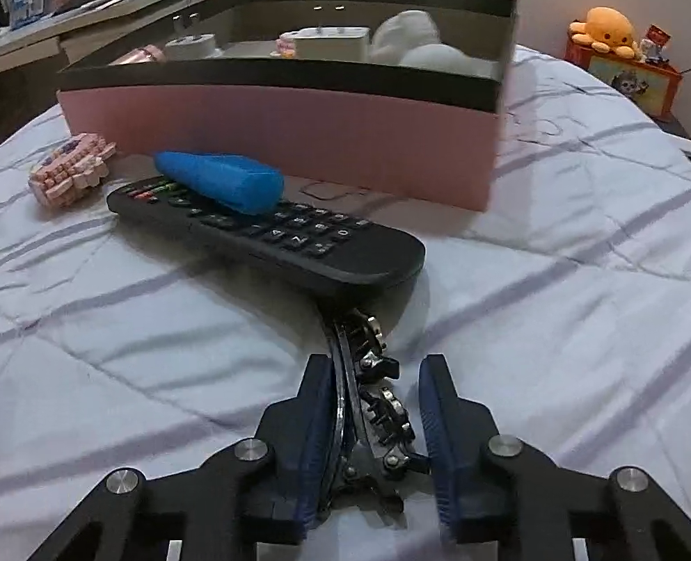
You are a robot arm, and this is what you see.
For the surface at (312, 76) versus the metal clip at (372, 397), closer to the camera is the metal clip at (372, 397).
The z-distance from the camera to the surface at (589, 142) is 21.3 cm.
From the lens, the surface at (621, 379) is about 11.2 cm away.
The surface at (463, 467) appears at a camera distance of 7.4 cm.
The distance between the lens and the surface at (140, 46) is 27.6 cm.
Looking through the camera, the surface at (113, 139) is about 23.4 cm away.
